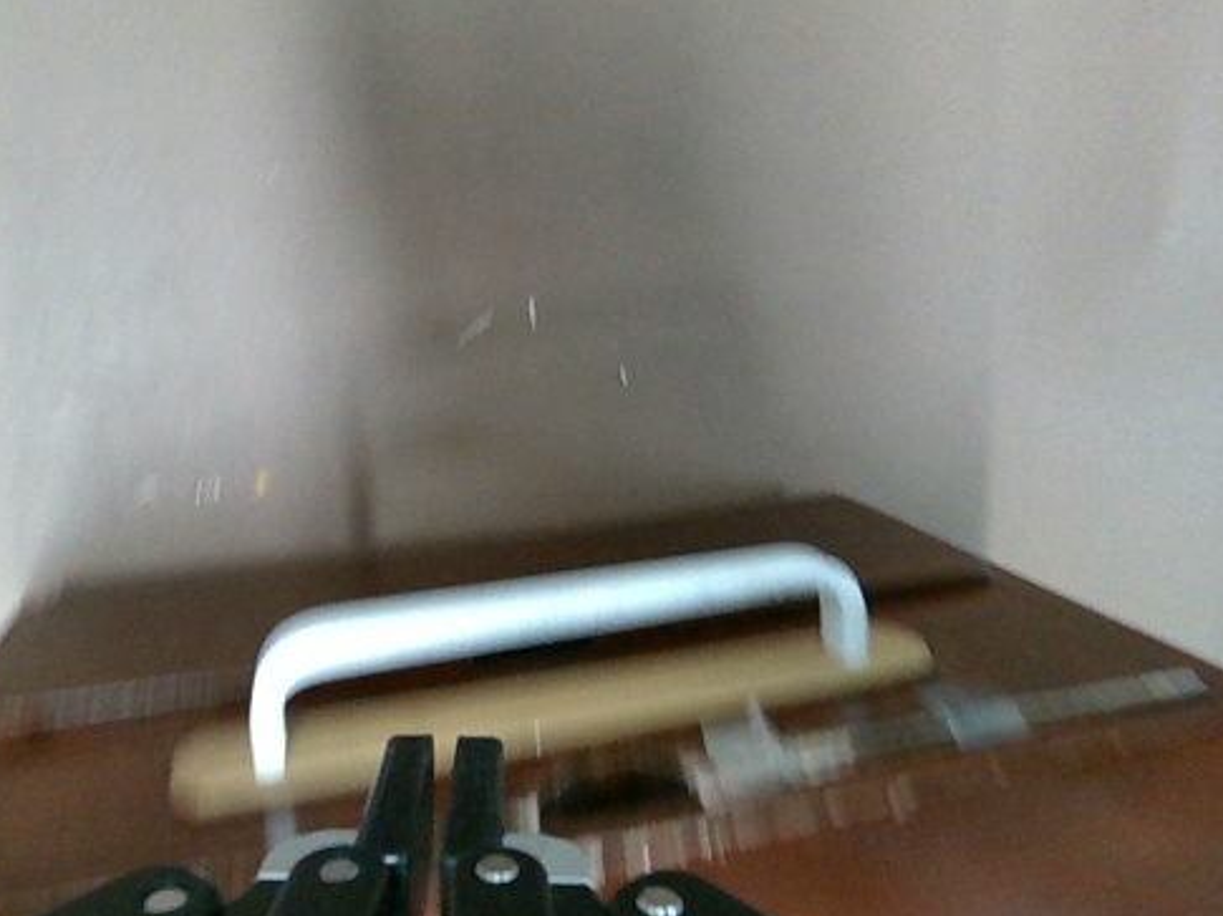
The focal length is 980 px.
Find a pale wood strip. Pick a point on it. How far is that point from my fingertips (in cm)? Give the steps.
Where the fingertips would meet: pixel (443, 797), depth ~ 16.4 cm
Pale wood strip: pixel (523, 725), depth ~ 24.7 cm
Forward = object depth - fingertip depth = 24.7 - 16.4 = 8.3 cm
Right of the fingertips ~ 1.5 cm
Down from the fingertips ~ 1.3 cm
Straight-line distance = sqrt(forward**2 + right**2 + down**2) = sqrt(8.3**2 + 1.5**2 + 1.3**2) = 8.5 cm
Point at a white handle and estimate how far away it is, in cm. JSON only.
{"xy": [548, 606], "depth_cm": 25.0}
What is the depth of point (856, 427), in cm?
43.2
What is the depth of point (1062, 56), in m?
0.422
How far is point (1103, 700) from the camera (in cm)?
24.9
